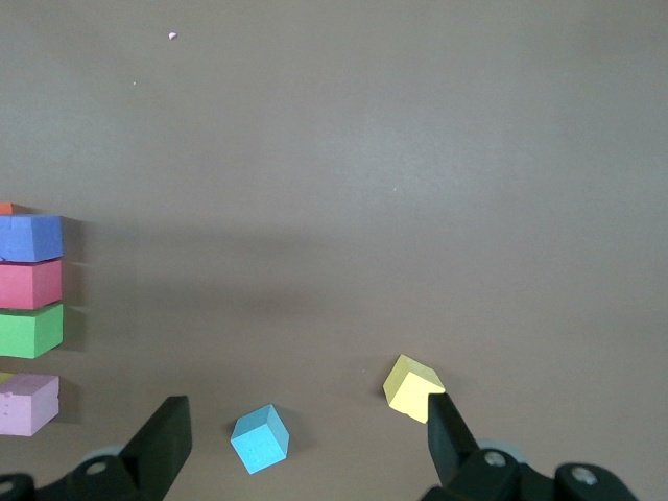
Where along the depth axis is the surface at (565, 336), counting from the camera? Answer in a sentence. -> The surface at (565, 336) has a depth from the camera of 60.9 cm.
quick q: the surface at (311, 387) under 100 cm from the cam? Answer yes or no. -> Yes
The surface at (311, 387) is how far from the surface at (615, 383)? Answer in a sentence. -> The direct distance between the surface at (615, 383) and the surface at (311, 387) works out to 47.1 cm.
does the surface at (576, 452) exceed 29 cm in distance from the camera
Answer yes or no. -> Yes
